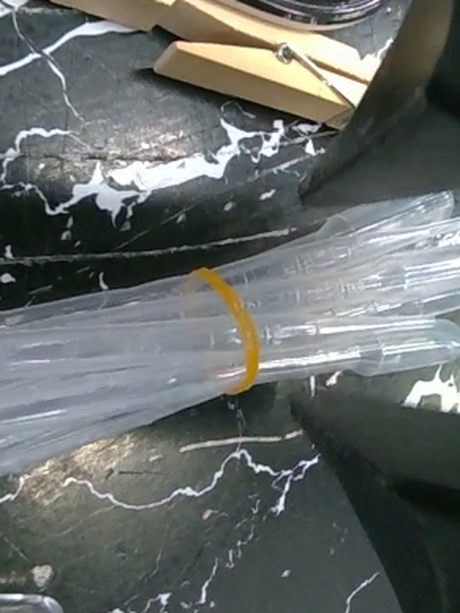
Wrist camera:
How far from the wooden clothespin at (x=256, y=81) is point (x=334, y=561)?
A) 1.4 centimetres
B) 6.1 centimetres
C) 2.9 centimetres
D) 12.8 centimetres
D
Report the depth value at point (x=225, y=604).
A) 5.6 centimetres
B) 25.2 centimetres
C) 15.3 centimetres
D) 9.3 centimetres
C
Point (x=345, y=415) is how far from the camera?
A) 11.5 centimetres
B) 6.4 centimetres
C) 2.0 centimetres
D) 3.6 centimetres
A
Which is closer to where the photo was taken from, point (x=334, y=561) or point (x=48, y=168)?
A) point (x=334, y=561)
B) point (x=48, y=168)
B
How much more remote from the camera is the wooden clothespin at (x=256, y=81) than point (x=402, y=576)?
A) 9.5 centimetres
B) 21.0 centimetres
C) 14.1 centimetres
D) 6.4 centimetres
D
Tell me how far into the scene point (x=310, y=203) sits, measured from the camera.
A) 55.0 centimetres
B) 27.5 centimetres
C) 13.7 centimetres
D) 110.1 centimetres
C
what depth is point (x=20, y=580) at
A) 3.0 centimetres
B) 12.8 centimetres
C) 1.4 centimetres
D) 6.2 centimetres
B
